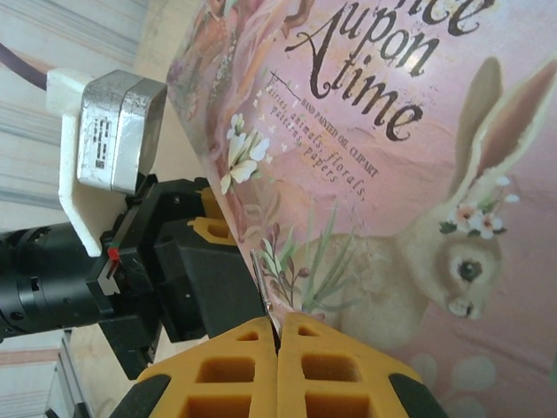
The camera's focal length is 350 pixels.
Is the tin seen at 421,174 in excess of 5.1 cm from the lens? Return a boolean.
Answer:
True
Tell me the distance between point 219,132 and the tin seen at 421,174.
Answer:
~10.4 cm.
Estimate depth: point 100,40.
Answer:
~65.8 cm.
